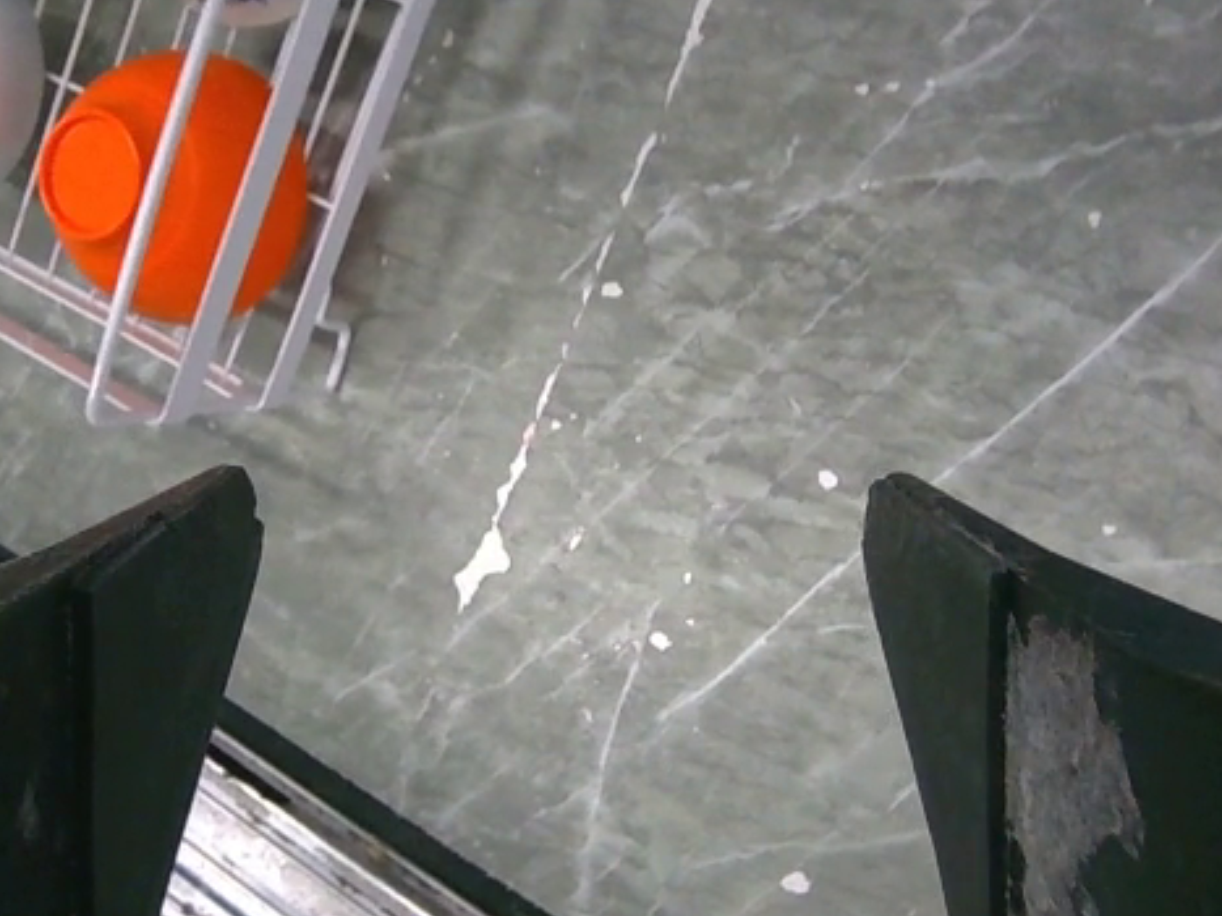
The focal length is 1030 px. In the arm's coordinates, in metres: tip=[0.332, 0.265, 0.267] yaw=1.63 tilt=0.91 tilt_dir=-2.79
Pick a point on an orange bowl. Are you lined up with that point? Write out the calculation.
Orange bowl: at (98, 150)
Where the gripper would land if it went straight down: (827, 397)
Offset right in the image ≈ -0.248 m
Offset up in the image ≈ 0.090 m
Image right, in the arm's axes = (cos(yaw), sin(yaw)) = (cos(1.63), sin(1.63)) = (-0.059, 0.998)
Image up, in the arm's axes = (-sin(yaw), cos(yaw)) = (-0.998, -0.059)
Move = offset right × image right + offset up × image up = -0.248 × (-0.059, 0.998) + 0.090 × (-0.998, -0.059) = (-0.075, -0.253) m
Target = tip + move = (0.332, 0.265) + (-0.075, -0.253) = (0.257, 0.012) m
Length of the move = √((-0.075)² + (-0.253)²) = 0.264 m
Lined up (within 0.02 m)? 0.264 ≥ 0.02, so no
